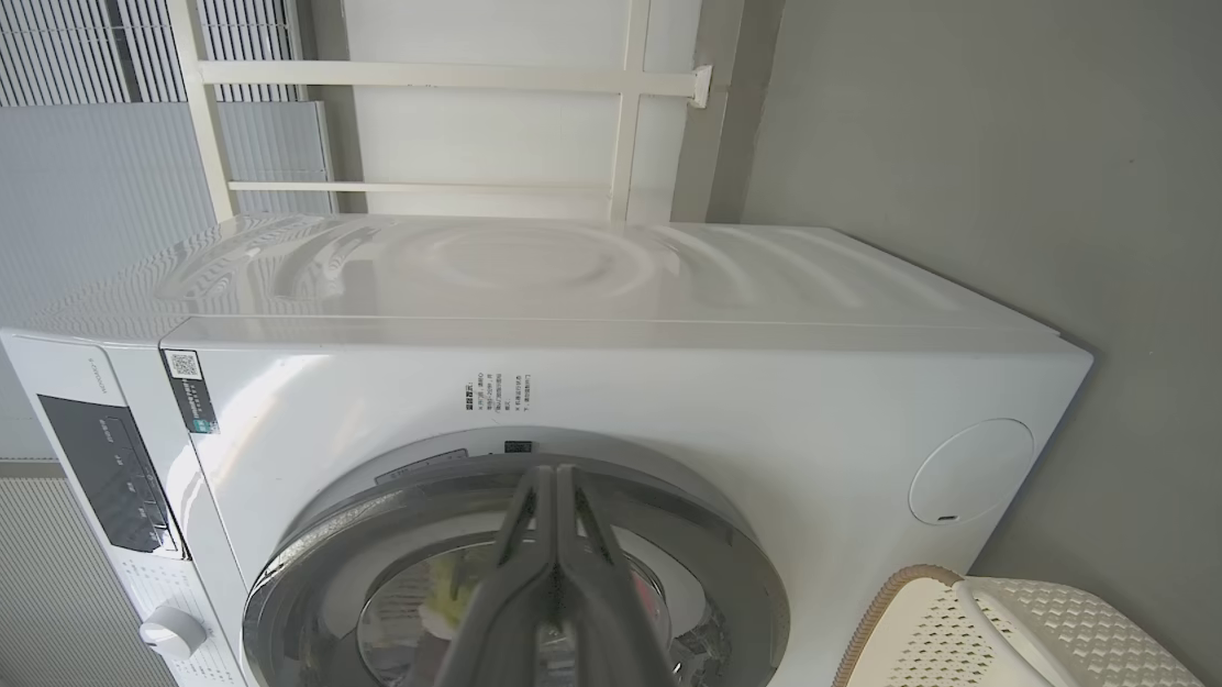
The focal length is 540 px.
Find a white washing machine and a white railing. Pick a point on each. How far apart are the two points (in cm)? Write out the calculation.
White washing machine: at (307, 388), depth ~ 35.9 cm
White railing: at (624, 80), depth ~ 87.3 cm
Gap in the image plane ~ 59.4 cm
Depth gap = 87.3 - 35.9 = 51.4 cm
Distance = sqrt(gap in the image plane**2 + depth gap**2) = sqrt(59.4**2 + 51.4**2) = 78.6 cm
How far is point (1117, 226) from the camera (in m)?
0.361
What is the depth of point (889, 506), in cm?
41.9
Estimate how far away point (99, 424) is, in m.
0.367
